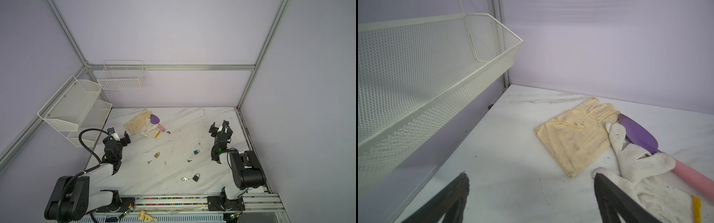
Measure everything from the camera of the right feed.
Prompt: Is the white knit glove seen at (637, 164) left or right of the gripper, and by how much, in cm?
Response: I'd say 19.7 cm to the right.

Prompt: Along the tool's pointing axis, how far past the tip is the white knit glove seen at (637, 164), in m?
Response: The white knit glove seen at (637, 164): 0.102 m.

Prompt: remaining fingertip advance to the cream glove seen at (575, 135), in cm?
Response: Roughly 18.8 cm ahead of the tips.

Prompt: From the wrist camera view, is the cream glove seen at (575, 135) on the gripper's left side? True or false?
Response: False

